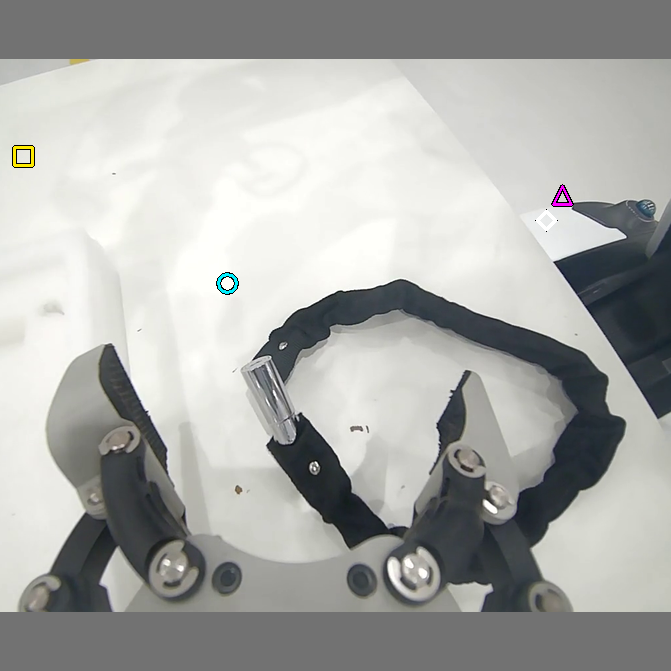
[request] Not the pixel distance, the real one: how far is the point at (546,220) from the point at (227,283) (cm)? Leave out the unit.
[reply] 72.3
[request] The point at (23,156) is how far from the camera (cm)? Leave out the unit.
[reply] 28.0
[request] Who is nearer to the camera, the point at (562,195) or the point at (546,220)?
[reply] point at (546,220)
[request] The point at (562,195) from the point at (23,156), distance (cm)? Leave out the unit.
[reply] 161.2
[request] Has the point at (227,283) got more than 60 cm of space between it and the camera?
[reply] no
